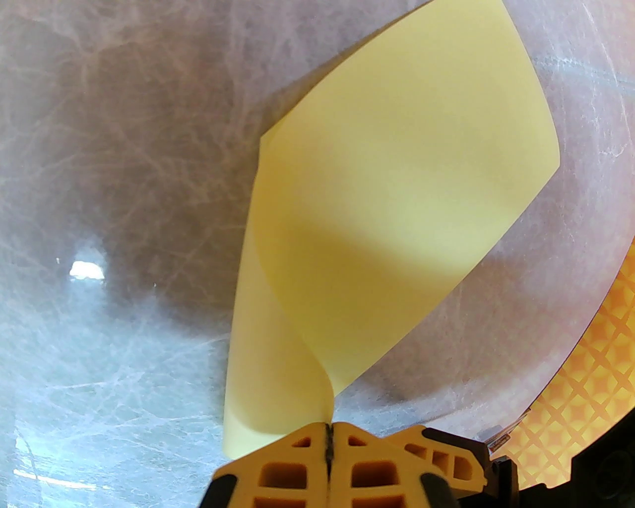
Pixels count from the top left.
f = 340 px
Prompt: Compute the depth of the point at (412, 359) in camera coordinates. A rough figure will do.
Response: About 16 centimeters

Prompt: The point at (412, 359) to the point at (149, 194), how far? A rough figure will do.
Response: About 14 centimeters

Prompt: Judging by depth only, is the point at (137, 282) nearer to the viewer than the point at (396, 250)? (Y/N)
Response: Y

